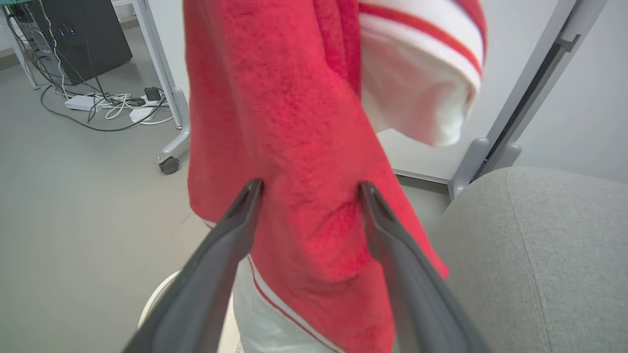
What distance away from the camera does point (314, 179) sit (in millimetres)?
100

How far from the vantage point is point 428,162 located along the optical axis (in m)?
0.71

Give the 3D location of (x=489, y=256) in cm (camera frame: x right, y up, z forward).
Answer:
(23.0, -10.6, 30.0)

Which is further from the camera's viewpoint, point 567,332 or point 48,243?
point 48,243

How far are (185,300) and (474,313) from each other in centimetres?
34.5

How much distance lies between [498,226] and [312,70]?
1.170 feet

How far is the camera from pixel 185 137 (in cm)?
87.3

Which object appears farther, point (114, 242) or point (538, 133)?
point (114, 242)

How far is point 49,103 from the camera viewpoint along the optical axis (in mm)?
1215

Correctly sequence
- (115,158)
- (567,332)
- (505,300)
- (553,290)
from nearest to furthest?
(567,332), (553,290), (505,300), (115,158)

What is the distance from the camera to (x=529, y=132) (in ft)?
1.87

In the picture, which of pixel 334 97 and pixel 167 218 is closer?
pixel 334 97

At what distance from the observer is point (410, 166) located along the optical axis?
29.16 inches

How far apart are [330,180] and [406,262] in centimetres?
4.6

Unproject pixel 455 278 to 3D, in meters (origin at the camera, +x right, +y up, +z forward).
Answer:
(0.215, -0.157, 0.352)

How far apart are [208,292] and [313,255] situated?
0.177 ft

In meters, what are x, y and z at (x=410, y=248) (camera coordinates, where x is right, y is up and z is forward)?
(0.029, -0.022, 0.070)

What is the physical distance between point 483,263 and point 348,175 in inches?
12.14

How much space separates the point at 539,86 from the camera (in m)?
0.50

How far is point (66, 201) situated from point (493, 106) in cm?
126.4

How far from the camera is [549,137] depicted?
1.839 feet

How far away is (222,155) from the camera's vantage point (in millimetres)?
120

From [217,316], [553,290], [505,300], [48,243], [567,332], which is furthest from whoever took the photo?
[48,243]
